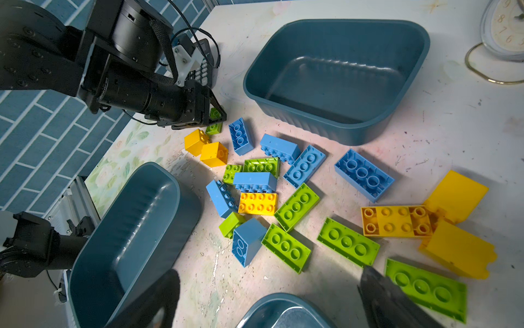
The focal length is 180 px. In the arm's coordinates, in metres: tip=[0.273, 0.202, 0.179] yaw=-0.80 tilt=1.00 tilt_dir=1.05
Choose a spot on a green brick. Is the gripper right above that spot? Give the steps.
Green brick: pixel (286, 247)
Where the gripper would land: (316, 274)
Offset right in the picture ≈ -0.035 m
Offset up in the picture ≈ 0.030 m
Picture right, in the arm's axes = (cos(yaw), sin(yaw)) = (cos(-0.80), sin(-0.80)) = (0.697, -0.717)
Picture up, in the arm's axes = (-sin(yaw), cos(yaw)) = (0.717, 0.697)
Move = offset right * picture right + offset up * picture up = -0.035 * (0.697, -0.717) + 0.030 * (0.717, 0.697) = (-0.003, 0.046) m
New position = tip + move = (0.273, 0.202) + (-0.003, 0.046) = (0.270, 0.248) m
Distance to move = sqrt((-0.003)^2 + 0.046^2) = 0.046 m
Lined up (within 0.02 m)? 0.046 >= 0.02, so no
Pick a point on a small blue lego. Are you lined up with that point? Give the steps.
Small blue lego: pixel (277, 147)
Where the gripper would land: (316, 274)
Offset right in the picture ≈ -0.034 m
Offset up in the picture ≈ 0.165 m
Picture right, in the arm's axes = (cos(yaw), sin(yaw)) = (cos(-0.80), sin(-0.80)) = (0.697, -0.717)
Picture up, in the arm's axes = (-sin(yaw), cos(yaw)) = (0.717, 0.697)
Move = offset right * picture right + offset up * picture up = -0.034 * (0.697, -0.717) + 0.165 * (0.717, 0.697) = (0.095, 0.139) m
New position = tip + move = (0.273, 0.202) + (0.095, 0.139) = (0.368, 0.341) m
Distance to move = sqrt(0.095^2 + 0.139^2) = 0.168 m
Lined up (within 0.02 m)? 0.168 >= 0.02, so no
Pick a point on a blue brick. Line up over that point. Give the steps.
Blue brick: pixel (355, 169)
Where the gripper would land: (316, 274)
Offset right in the picture ≈ 0.069 m
Offset up in the picture ≈ 0.114 m
Picture right, in the arm's axes = (cos(yaw), sin(yaw)) = (cos(-0.80), sin(-0.80)) = (0.697, -0.717)
Picture up, in the arm's axes = (-sin(yaw), cos(yaw)) = (0.717, 0.697)
Move = offset right * picture right + offset up * picture up = 0.069 * (0.697, -0.717) + 0.114 * (0.717, 0.697) = (0.130, 0.030) m
New position = tip + move = (0.273, 0.202) + (0.130, 0.030) = (0.403, 0.232) m
Distance to move = sqrt(0.130^2 + 0.030^2) = 0.133 m
Already lined up (within 0.02 m)? 0.133 >= 0.02, so no
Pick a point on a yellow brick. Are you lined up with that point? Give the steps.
Yellow brick: pixel (453, 247)
Where the gripper would land: (316, 274)
Offset right in the picture ≈ 0.133 m
Offset up in the picture ≈ 0.020 m
Picture right, in the arm's axes = (cos(yaw), sin(yaw)) = (cos(-0.80), sin(-0.80)) = (0.697, -0.717)
Picture up, in the arm's axes = (-sin(yaw), cos(yaw)) = (0.717, 0.697)
Move = offset right * picture right + offset up * picture up = 0.133 * (0.697, -0.717) + 0.020 * (0.717, 0.697) = (0.107, -0.081) m
New position = tip + move = (0.273, 0.202) + (0.107, -0.081) = (0.380, 0.121) m
Distance to move = sqrt(0.107^2 + (-0.081)^2) = 0.134 m
Lined up (within 0.02 m)? 0.134 >= 0.02, so no
